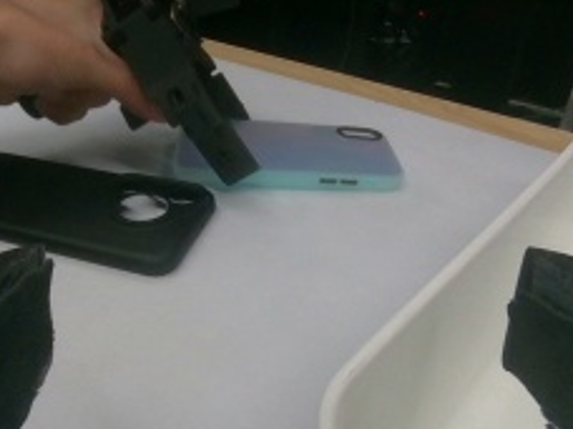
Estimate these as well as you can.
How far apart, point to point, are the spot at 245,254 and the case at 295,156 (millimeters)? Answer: about 92 millimeters
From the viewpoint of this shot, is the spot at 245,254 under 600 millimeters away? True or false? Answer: true
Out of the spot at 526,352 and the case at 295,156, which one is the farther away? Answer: the case at 295,156
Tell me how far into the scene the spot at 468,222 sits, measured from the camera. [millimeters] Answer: about 330 millimeters
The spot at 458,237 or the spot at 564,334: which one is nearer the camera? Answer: the spot at 564,334
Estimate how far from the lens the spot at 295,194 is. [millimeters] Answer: about 345 millimeters
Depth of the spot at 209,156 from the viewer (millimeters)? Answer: about 315 millimeters
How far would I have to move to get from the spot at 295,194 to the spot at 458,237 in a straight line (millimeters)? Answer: about 98 millimeters
